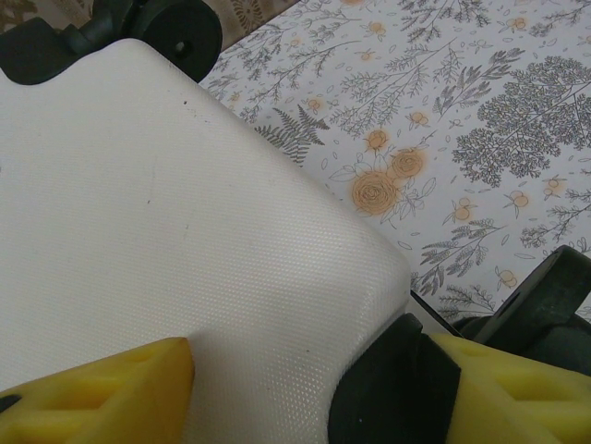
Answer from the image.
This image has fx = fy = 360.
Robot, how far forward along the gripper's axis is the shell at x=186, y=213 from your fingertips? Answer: 3.1 cm ahead.
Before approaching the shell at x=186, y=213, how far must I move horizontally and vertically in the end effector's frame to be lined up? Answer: Go 3.6 cm to the left and 2.6 cm up.
